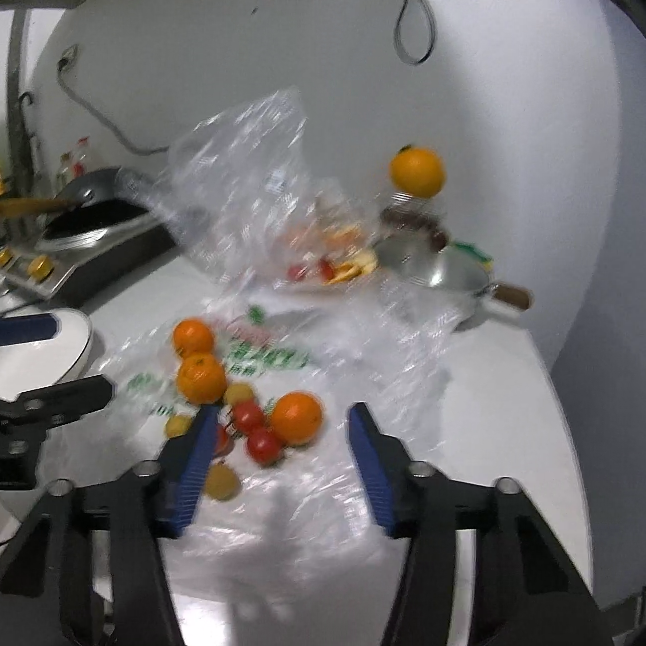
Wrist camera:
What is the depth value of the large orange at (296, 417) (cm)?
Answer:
21.0 cm
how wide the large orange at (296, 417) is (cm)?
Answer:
3.9 cm
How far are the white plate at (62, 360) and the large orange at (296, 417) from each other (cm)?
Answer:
27.6 cm
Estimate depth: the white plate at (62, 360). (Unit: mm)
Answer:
290 mm
